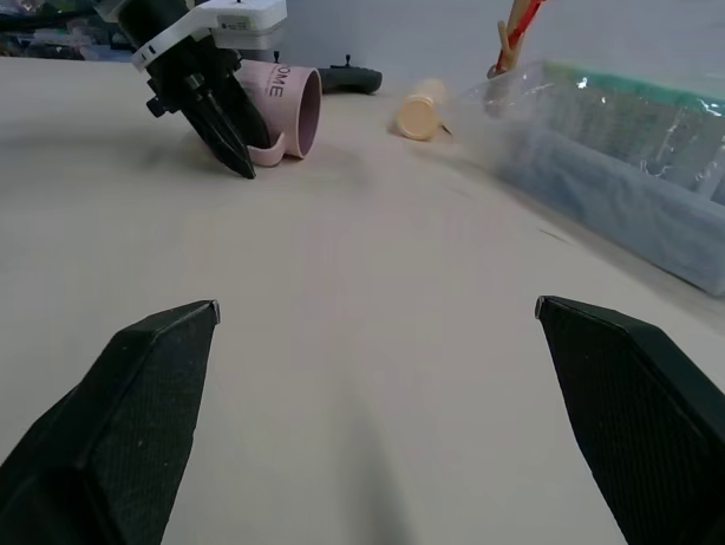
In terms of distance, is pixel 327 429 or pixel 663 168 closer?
pixel 327 429

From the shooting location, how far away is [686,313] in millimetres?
294

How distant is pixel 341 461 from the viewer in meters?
0.166

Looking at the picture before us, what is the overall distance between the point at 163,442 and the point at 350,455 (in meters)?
0.108

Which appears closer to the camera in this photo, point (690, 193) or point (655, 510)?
point (655, 510)

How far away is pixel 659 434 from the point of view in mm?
64

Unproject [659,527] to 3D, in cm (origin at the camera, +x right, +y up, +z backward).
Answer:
(4.1, -3.5, -6.3)

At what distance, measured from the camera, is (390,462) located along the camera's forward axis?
0.552 feet

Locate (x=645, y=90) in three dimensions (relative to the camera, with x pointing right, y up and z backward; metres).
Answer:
(0.225, 0.145, -0.370)

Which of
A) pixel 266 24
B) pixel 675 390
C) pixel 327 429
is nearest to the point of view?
pixel 675 390

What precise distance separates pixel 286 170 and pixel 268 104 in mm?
57

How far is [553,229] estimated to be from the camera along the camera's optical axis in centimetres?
38.8

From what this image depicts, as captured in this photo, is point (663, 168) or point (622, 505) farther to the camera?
point (663, 168)

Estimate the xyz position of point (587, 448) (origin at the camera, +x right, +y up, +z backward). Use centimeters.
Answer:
(4.0, -3.1, -8.1)

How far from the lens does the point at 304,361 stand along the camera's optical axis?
0.686 ft

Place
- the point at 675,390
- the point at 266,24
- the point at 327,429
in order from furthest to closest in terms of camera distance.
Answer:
the point at 266,24
the point at 327,429
the point at 675,390

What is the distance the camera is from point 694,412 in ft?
0.194

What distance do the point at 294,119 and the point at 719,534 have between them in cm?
38.9

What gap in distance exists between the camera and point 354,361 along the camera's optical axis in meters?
0.213

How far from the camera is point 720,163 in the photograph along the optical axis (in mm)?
327

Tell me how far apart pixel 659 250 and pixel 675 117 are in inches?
3.98

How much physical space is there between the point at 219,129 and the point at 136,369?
326 millimetres

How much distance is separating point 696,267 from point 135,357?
37.4 cm
